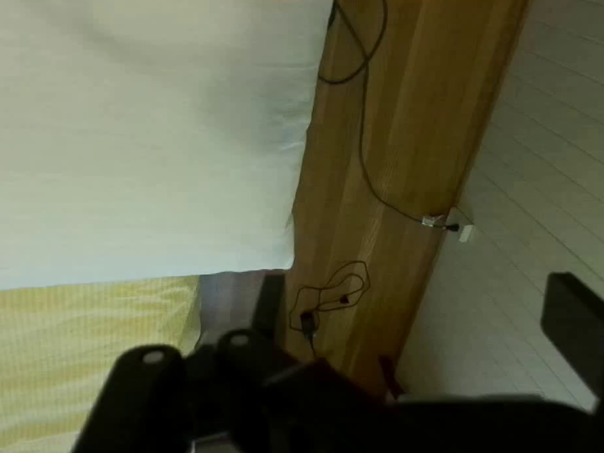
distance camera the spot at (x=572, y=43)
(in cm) 117.1 cm
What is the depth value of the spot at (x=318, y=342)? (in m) 1.980 m
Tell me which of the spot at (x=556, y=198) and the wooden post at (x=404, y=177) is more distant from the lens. the wooden post at (x=404, y=177)
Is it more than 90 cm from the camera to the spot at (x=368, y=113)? yes
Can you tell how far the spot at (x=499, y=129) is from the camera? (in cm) 145.3 cm
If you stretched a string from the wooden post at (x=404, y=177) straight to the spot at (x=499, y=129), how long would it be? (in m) 0.327 m
